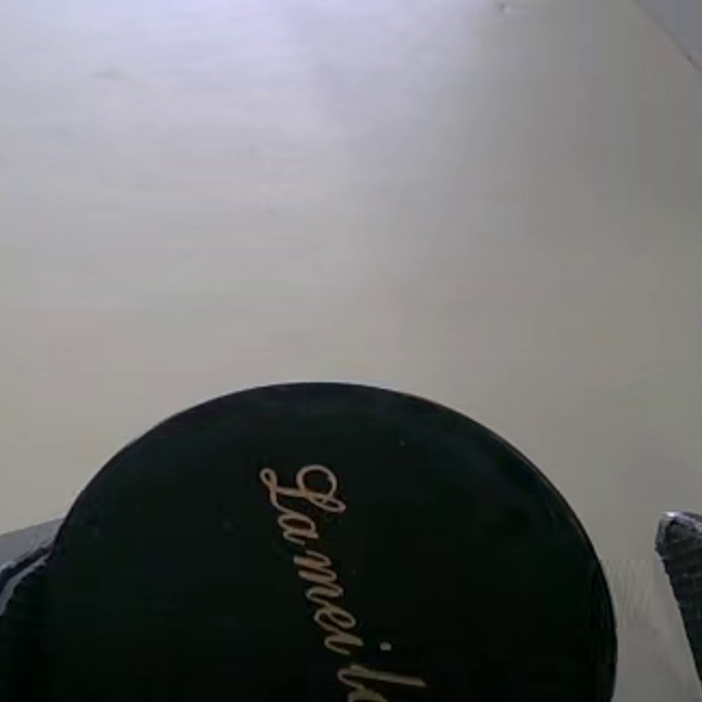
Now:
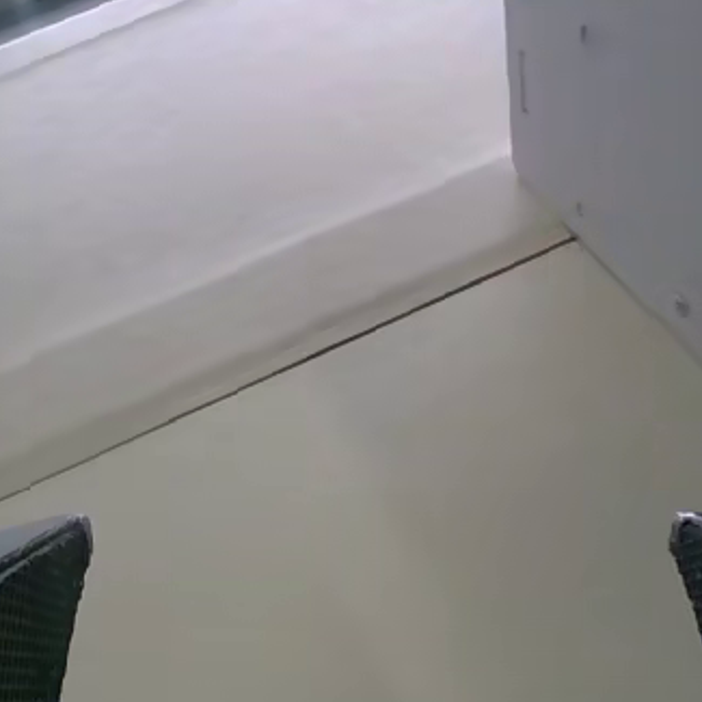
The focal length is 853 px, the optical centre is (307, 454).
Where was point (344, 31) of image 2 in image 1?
out of view
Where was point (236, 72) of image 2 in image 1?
out of view
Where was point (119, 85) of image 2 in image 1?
out of view
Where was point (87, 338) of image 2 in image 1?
out of view
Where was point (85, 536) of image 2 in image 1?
on the gripper
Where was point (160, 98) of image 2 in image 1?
out of view
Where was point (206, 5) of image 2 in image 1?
out of view
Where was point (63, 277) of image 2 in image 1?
out of view
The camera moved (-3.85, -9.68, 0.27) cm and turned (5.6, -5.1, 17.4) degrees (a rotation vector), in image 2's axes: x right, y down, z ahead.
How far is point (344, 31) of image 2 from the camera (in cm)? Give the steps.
Same point in image 1: out of view, so can't triangulate
Estimated depth ≈ 41.2 cm
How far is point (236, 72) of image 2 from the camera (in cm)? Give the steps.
Same point in image 1: out of view, so can't triangulate
Estimated depth ≈ 41.0 cm
